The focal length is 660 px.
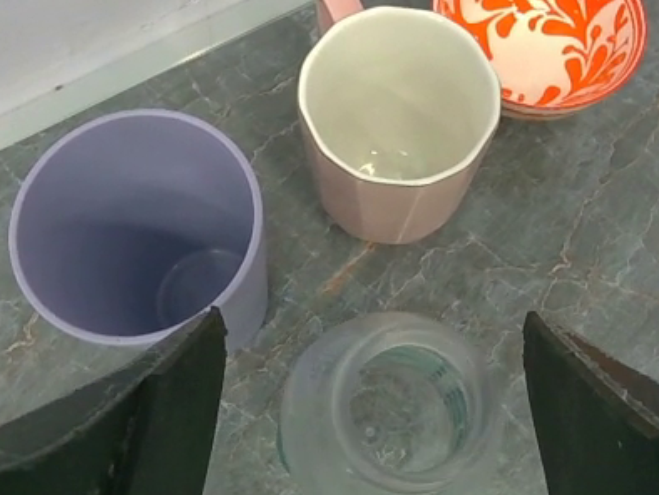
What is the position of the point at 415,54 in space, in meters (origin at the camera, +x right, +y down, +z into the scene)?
(0.039, -0.088, 0.293)

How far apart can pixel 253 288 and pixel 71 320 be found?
0.066 metres

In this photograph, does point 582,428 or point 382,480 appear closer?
point 582,428

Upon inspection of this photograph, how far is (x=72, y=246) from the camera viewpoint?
0.869 feet

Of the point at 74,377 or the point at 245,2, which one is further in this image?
the point at 245,2

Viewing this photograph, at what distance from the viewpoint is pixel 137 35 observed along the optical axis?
409mm

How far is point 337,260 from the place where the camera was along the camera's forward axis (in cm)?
36.0

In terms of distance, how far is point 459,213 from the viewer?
36.6cm

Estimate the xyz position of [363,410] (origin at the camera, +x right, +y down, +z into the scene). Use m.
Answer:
(0.018, 0.083, 0.334)

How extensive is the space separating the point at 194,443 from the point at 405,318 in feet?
0.722

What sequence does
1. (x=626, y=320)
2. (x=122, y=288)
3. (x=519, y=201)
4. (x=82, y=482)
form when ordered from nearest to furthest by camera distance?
(x=82, y=482)
(x=122, y=288)
(x=626, y=320)
(x=519, y=201)

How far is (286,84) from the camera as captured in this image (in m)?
0.396

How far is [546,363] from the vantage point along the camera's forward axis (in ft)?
0.418

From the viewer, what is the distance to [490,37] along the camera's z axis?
1.259 ft

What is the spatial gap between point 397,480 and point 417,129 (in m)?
0.181

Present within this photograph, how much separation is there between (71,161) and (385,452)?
0.653 feet

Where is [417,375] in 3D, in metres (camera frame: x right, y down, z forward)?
(0.046, 0.067, 0.339)

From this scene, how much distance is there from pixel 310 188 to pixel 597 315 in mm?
174

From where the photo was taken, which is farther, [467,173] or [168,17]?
[168,17]

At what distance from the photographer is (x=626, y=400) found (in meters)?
0.091

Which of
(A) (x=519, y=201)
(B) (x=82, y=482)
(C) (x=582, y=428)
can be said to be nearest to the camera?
(B) (x=82, y=482)

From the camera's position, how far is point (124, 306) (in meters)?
0.311
